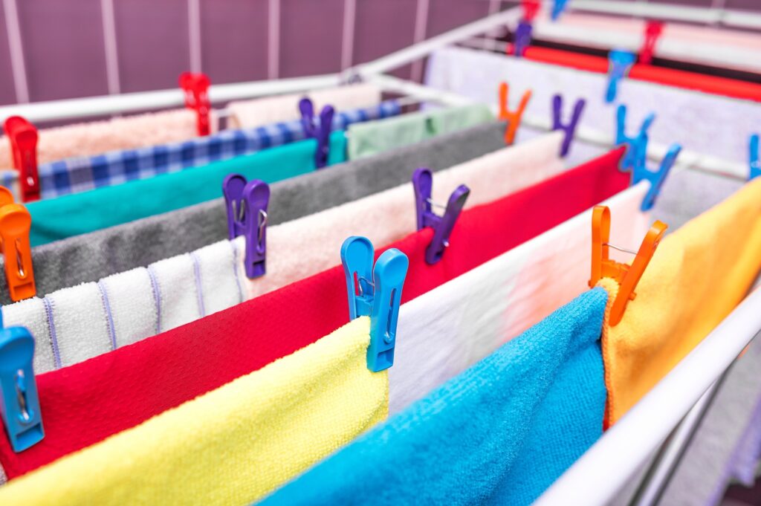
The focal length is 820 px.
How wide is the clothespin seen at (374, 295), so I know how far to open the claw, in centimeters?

Around 3.1 centimeters.

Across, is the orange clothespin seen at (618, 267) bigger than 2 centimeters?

Yes.

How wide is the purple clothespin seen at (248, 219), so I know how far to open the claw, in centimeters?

Around 2.8 centimeters.

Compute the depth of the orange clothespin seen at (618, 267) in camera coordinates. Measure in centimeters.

Around 56.8 centimeters.

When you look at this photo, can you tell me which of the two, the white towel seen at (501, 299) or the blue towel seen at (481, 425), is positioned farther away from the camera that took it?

The white towel.

